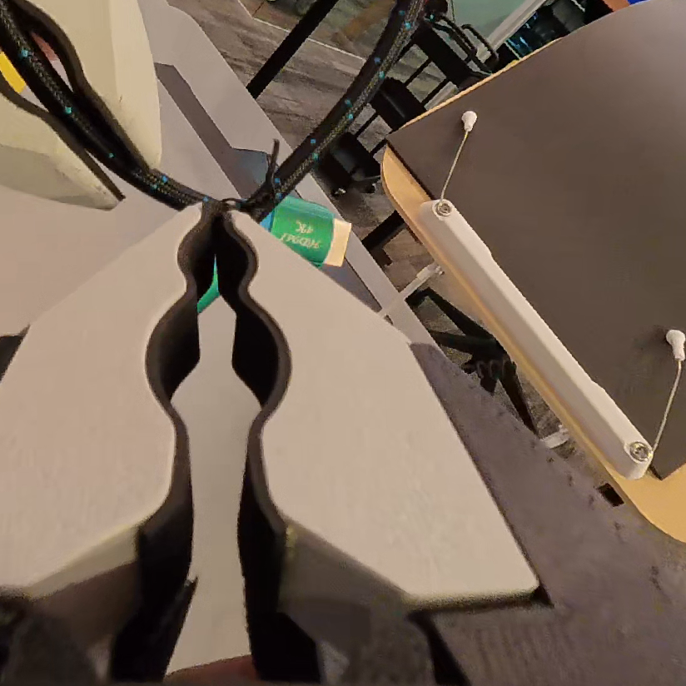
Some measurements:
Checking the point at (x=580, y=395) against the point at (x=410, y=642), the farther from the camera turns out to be the point at (x=580, y=395).
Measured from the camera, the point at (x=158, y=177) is 6 inches away.
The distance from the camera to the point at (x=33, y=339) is 3 inches.
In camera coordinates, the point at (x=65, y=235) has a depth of 17 inches.
